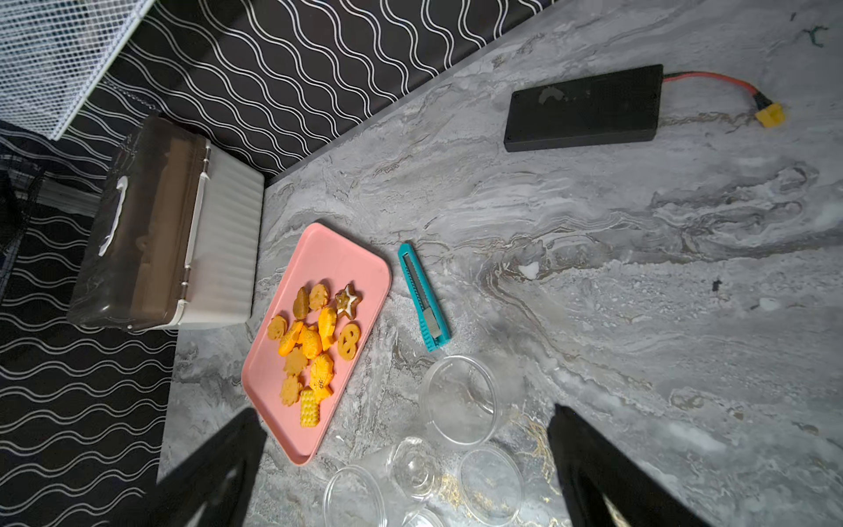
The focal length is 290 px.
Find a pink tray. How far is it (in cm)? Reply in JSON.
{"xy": [329, 258], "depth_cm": 50.0}
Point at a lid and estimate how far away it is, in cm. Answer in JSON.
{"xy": [133, 275], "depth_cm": 43.0}
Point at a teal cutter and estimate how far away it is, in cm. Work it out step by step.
Location: (431, 321)
Opposite edges: (403, 244), (440, 347)
Apparent span = sqrt((440 - 403)**2 + (347 - 244)**2) = 109 px
Physical span ~ 14.1 cm
Distance from the camera = focal length * physical span / apparent span = 290 * 14.1 / 109 = 37.5 cm
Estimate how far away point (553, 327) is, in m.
0.307
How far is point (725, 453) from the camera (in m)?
0.228
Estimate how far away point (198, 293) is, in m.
0.489
